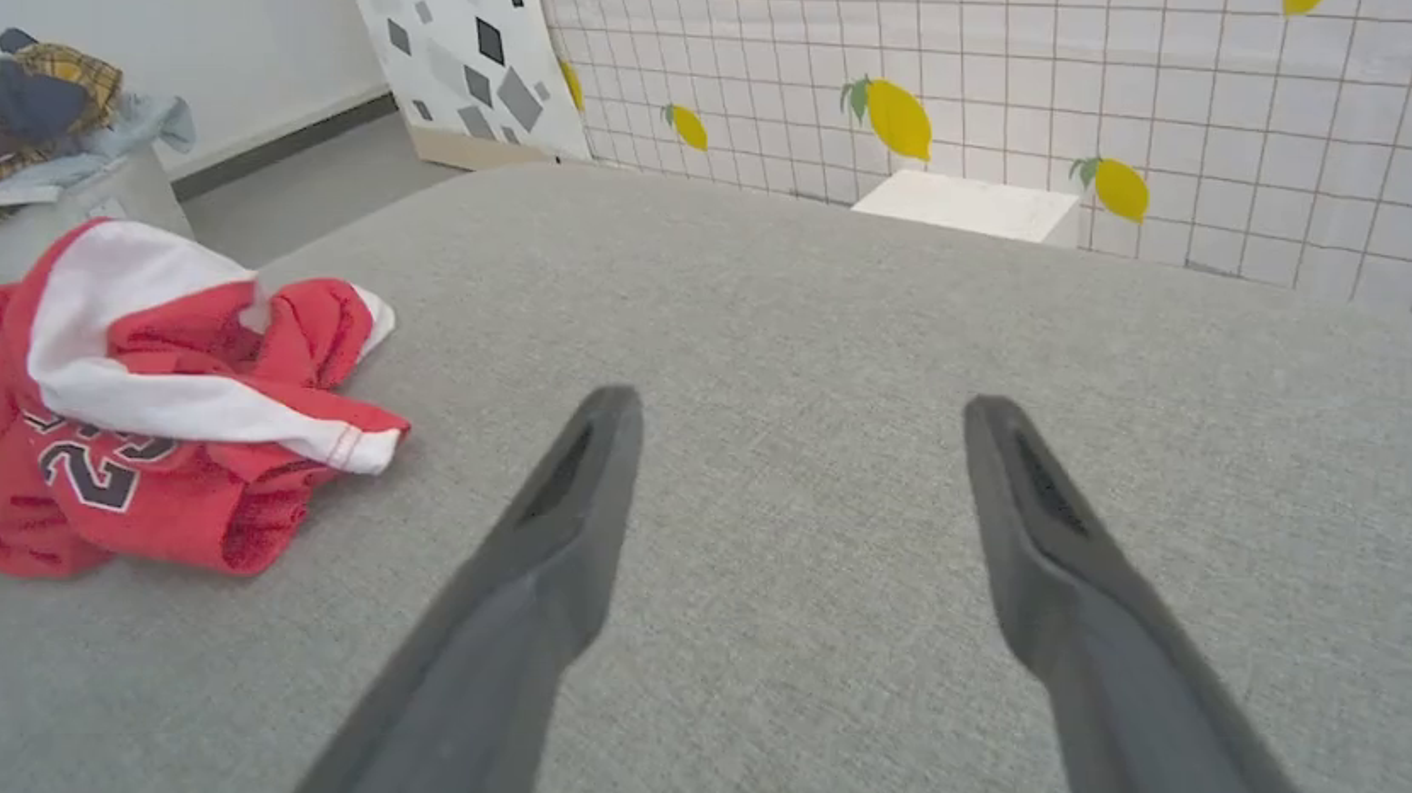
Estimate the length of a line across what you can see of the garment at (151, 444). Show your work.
Actual size: about 11.5 cm
Opposite edges: (120, 556), (207, 249)
Apparent size = sqrt((207 - 120)^2 + (556 - 249)^2) = 319 px
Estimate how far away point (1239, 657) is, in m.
0.197
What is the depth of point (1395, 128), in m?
0.679
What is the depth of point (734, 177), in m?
1.190
